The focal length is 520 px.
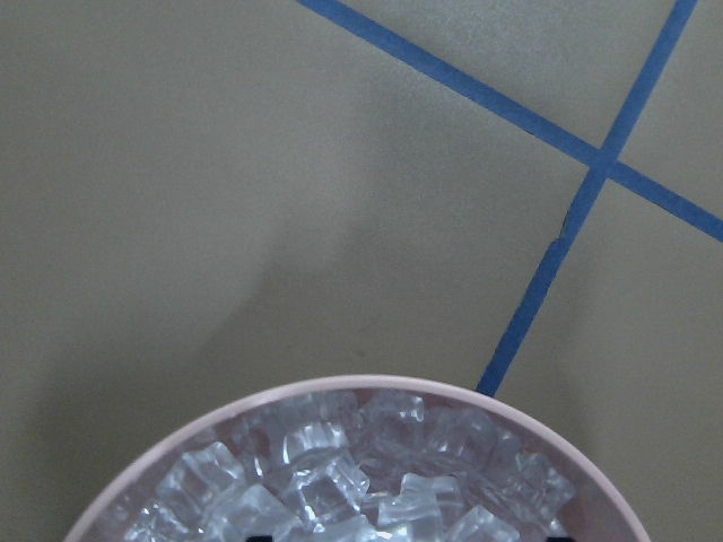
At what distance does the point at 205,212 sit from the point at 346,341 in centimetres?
9.0

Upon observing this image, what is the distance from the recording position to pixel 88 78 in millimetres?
241

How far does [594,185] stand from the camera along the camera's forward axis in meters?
0.261

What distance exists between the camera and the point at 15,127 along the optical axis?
0.782ft

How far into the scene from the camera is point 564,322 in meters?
0.260

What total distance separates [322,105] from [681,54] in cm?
18.4

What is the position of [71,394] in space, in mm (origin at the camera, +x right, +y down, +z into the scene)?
(-134, 58, 240)

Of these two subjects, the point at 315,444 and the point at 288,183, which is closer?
the point at 315,444

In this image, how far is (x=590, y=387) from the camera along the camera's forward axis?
261mm

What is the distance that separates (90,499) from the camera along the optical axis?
0.240 meters

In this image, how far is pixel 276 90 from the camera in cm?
24.8

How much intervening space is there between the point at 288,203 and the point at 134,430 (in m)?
0.128

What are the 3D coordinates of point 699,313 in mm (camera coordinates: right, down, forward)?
(172, 22, 266)

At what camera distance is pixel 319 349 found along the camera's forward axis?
249 mm

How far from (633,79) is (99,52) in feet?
0.848

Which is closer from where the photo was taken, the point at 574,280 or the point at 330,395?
the point at 330,395

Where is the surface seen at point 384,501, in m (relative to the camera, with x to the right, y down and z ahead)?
(0.008, 0.088, 0.197)

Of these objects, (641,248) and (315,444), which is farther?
(641,248)

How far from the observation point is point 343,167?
251 mm

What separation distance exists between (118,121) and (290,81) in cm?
8.2

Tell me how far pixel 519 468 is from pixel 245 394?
12.6 centimetres
